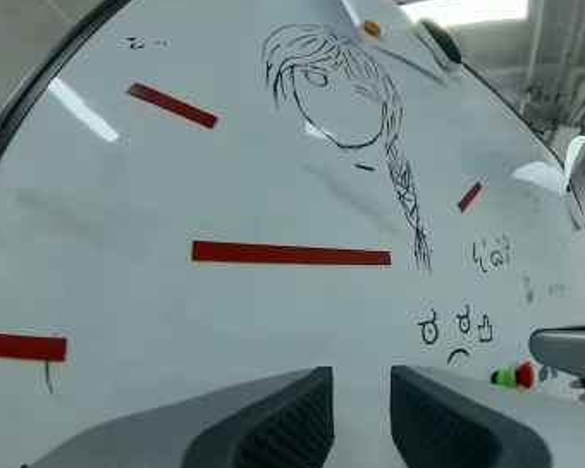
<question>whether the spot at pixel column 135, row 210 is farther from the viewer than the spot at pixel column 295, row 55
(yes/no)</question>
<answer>no</answer>
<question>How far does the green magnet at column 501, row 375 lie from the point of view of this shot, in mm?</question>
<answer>163</answer>
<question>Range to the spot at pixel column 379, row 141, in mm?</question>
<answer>219</answer>
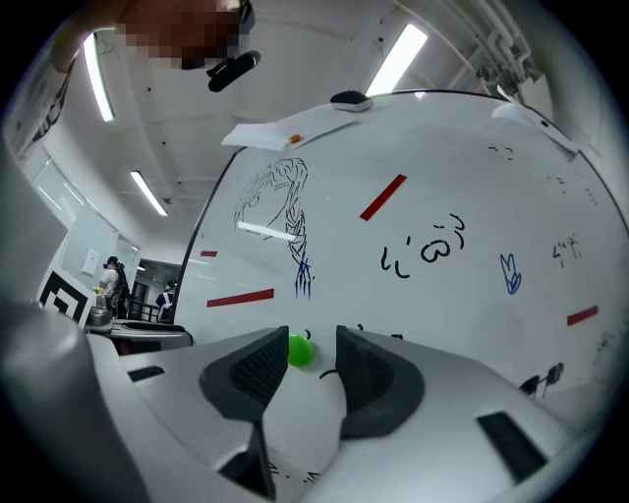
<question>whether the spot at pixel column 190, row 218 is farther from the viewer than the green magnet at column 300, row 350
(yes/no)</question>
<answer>yes</answer>
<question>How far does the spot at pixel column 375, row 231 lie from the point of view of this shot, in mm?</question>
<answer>140</answer>
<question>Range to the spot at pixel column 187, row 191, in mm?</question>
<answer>2811</answer>
